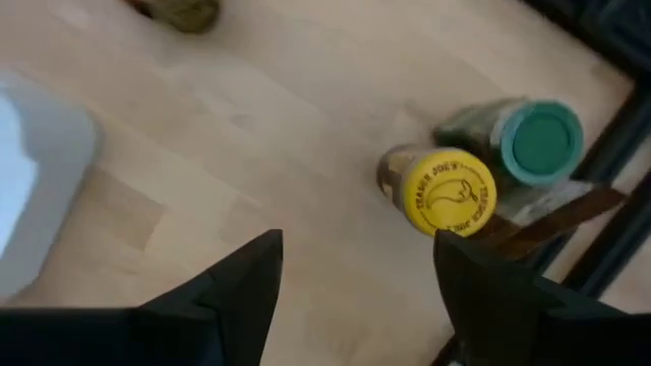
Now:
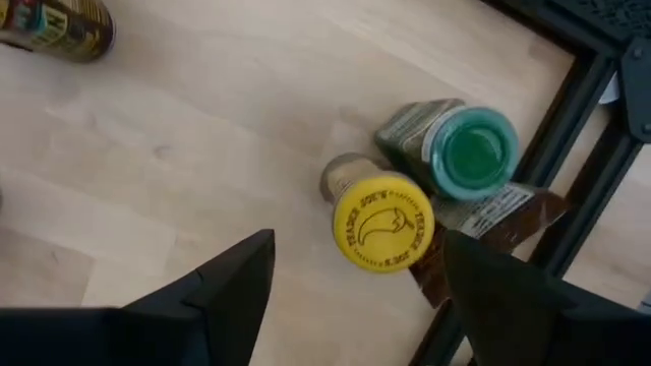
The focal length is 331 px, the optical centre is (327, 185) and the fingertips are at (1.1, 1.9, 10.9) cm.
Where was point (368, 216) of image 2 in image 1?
[438, 184]
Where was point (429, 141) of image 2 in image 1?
[500, 127]
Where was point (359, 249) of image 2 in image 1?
[425, 213]
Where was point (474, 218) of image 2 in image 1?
[531, 206]
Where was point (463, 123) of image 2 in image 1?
[534, 113]
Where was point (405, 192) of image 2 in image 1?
[474, 167]
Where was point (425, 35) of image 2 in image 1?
[494, 45]
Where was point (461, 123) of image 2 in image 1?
[532, 113]
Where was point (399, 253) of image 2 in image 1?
[460, 222]
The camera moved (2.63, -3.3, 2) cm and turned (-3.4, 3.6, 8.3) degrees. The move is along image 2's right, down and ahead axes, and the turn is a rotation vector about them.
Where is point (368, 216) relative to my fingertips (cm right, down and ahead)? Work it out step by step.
In image 1: (438, 184)
Lens distortion: small
Without the rotation = (438, 184) rotated by (3.4, -3.6, -8.3) degrees = (413, 150)
Shift in y = 150 - 216 = -66 px
Pixels from centre = 150 - 185 = -35 px
Depth = (focal length × move down - pixels from centre × move ahead) / shift = (331 × (-3.3) - (-35) × 2) / (-66) = (-1092.3 - (-70)) / (-66) = -1022.3 / (-66) = 15.5 cm
Right of the camera = (x - centre x) × depth / focal length = (368 - 327) × 15.5 / 331 = 1.9 cm
Down from the camera = (y - centre y) × depth / focal length = (216 - 185) × 15.5 / 331 = 1.5 cm
From the fingertips = (right, down, depth) - fingertips = (1.9, 1.5, 15.5) - (1.1, 1.9, 10.9) = (0.8, -0.4, 4.6) cm
Between the fingers? no
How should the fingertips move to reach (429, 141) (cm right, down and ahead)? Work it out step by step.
In image 1: (500, 127)
Lens distortion: small
Without the rotation = (500, 127) rotated by (3.4, -3.6, -8.3) degrees = (465, 86)
Shift in y = 86 - 141 = -55 px
Pixels from centre = 86 - 185 = -99 px
Depth = (focal length × move down - pixels from centre × move ahead) / shift = (331 × (-3.3) - (-99) × 2) / (-55) = (-1092.3 - (-198)) / (-55) = -894.3 / (-55) = 16.3 cm
Right of the camera = (x - centre x) × depth / focal length = (429 - 327) × 16.3 / 331 = 5.0 cm
Down from the camera = (y - centre y) × depth / focal length = (141 - 185) × 16.3 / 331 = -2.2 cm
From the fingertips = (right, down, depth) - fingertips = (5.0, -2.2, 16.3) - (1.1, 1.9, 10.9) = (3.9, -4.1, 5.4) cm
Between the fingers? no
